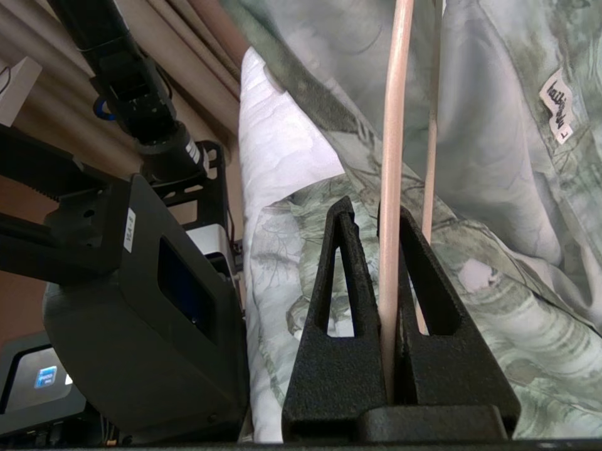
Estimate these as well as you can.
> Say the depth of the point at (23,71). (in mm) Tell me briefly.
Approximately 1444 mm.
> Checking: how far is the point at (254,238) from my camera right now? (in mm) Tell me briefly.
Looks like 581 mm.
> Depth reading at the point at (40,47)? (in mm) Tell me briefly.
Looks like 1547 mm.
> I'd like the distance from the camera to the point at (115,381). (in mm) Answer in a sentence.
The camera is 371 mm from the point at (115,381).
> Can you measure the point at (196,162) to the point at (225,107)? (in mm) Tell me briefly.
Around 1088 mm, point to point.
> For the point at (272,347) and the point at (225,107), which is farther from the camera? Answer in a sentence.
The point at (225,107) is more distant.
